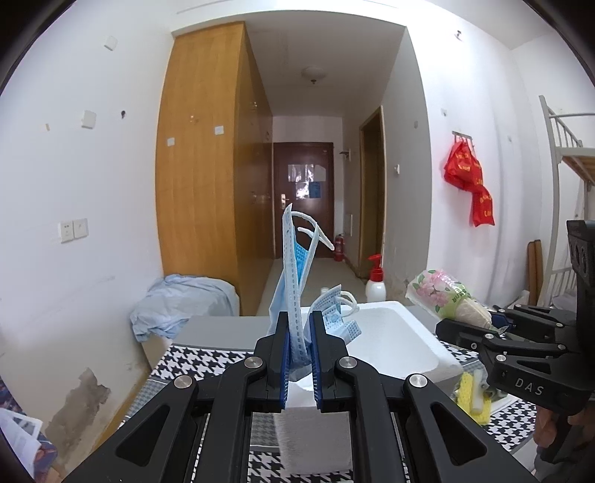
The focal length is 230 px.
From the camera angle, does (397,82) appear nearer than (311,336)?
No

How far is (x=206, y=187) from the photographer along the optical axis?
4.340 ft

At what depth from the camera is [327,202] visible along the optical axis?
3845mm

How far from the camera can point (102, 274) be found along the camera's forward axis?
2.708 feet

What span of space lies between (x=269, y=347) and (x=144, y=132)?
161.4 centimetres

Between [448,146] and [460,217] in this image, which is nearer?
[448,146]

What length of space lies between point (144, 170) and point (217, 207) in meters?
0.571

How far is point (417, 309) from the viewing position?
606 millimetres

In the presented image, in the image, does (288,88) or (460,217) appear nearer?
(460,217)

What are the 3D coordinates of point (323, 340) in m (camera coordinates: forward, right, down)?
(0.094, 0.011, 0.035)

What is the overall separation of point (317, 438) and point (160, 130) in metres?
1.771

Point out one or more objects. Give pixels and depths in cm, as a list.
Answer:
- face masks [294,297]: 11.1 cm
- shared white foam box [391,334]: 28.5 cm

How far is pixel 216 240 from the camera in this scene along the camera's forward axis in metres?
1.416

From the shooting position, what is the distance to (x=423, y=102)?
113.1 cm

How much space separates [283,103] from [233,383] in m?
3.730

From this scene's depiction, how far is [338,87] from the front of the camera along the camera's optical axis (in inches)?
89.89

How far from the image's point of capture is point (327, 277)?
3.076 metres

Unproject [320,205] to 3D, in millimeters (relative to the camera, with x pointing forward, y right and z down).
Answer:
(3854, 365, -903)
